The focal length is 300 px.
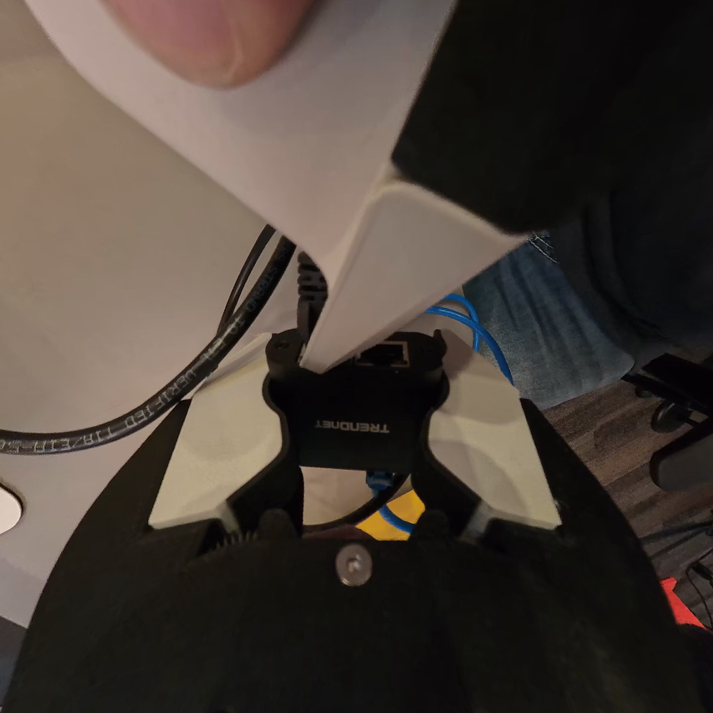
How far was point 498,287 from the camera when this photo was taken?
35.5 cm

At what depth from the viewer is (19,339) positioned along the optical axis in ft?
0.735

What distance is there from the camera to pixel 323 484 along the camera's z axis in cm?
34.7

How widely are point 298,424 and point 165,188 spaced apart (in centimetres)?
21.5

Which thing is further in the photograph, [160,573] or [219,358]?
[219,358]

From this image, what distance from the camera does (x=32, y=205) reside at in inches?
7.81

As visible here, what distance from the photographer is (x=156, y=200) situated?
0.213 metres

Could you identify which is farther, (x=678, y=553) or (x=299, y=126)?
(x=678, y=553)

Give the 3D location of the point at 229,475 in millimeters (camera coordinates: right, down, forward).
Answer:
(-29, 27, 67)

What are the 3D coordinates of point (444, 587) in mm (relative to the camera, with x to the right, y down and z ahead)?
(14, 36, 46)

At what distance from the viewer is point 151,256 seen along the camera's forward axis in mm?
225

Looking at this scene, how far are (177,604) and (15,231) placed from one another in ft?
0.928

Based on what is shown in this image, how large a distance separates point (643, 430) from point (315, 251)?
2292 millimetres

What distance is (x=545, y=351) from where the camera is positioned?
0.351 m

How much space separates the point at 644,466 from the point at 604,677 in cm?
249.1

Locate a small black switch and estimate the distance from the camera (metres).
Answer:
(356, 421), 0.097 metres

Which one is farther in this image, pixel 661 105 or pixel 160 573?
pixel 160 573

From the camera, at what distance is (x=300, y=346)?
0.096m
